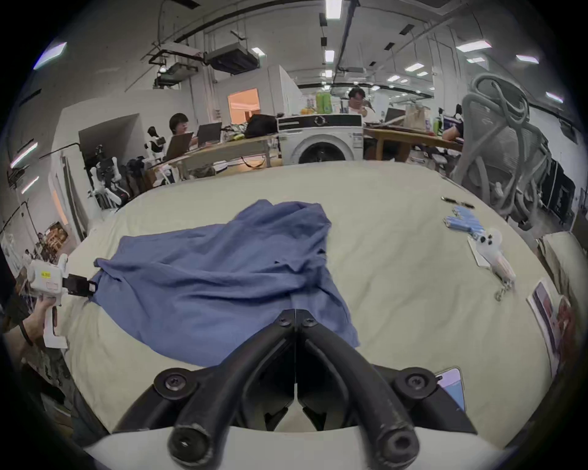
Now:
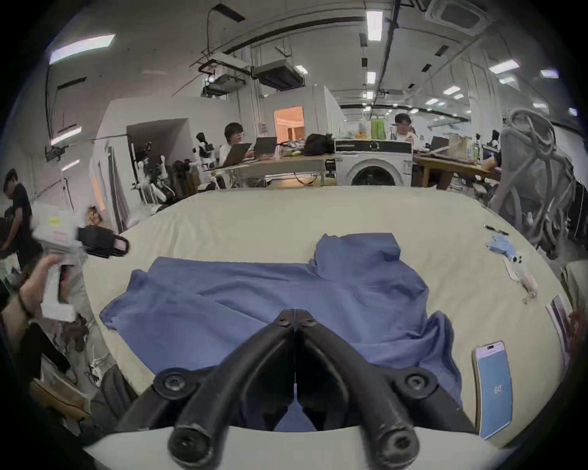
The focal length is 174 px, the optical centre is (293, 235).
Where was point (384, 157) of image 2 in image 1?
[331, 131]
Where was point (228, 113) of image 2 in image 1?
[180, 102]
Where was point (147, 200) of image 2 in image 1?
[104, 206]
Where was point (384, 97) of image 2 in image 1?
[343, 75]
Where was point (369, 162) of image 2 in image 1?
[316, 138]
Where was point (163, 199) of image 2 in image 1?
[119, 202]
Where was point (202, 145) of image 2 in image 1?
[154, 139]
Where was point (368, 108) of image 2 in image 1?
[328, 87]
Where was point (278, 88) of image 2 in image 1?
[232, 72]
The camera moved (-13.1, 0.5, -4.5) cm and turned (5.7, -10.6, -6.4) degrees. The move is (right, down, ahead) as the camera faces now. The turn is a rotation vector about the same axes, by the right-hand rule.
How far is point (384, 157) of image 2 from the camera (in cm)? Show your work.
Match in image 1: (331, 131)
Lens distortion: too large to triangulate
Depth by eye ≈ 105.7 cm
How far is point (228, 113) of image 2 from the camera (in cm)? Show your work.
Match in image 1: (180, 102)
Lens distortion: too large to triangulate
Depth by eye ≈ 481.7 cm
